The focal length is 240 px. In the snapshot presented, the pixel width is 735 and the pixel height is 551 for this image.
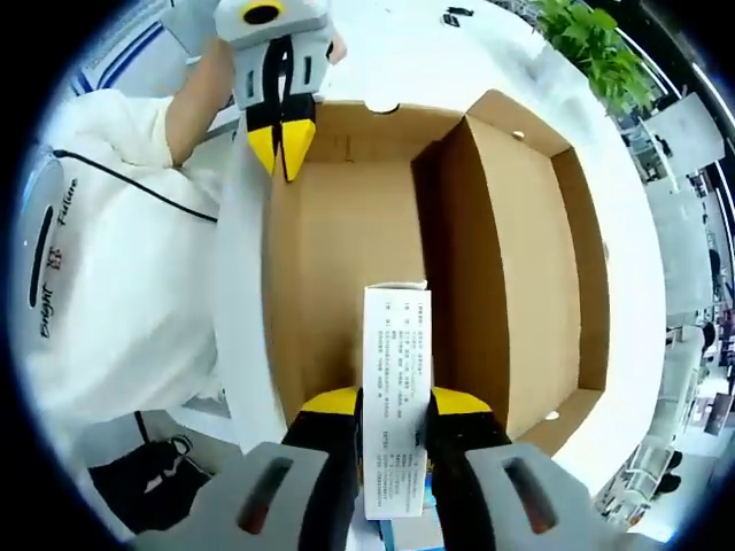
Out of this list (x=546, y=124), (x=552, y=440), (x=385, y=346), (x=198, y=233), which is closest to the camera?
(x=385, y=346)

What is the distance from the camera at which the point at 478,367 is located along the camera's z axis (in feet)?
0.604

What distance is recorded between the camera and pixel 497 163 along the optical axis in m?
0.177

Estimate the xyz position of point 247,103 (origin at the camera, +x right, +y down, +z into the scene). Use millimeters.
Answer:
(-106, -134, 124)

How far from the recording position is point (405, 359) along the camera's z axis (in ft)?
0.300

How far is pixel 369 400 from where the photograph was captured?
8.7 cm

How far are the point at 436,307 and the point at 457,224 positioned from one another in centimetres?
8.5

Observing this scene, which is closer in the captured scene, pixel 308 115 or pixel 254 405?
pixel 308 115

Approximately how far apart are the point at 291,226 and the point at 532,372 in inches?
9.14

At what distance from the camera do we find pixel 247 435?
18.7 cm

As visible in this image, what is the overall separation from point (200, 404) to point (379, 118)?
43.8cm

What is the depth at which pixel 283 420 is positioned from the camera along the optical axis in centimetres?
19.9

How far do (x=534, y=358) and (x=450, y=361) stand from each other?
0.089 metres

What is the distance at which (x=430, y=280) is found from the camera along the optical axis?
9.59 inches

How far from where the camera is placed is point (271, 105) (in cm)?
13.0

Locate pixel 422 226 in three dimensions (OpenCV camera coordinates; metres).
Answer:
(0.037, -0.056, 0.249)

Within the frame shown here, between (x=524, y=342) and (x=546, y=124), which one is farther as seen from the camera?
(x=546, y=124)
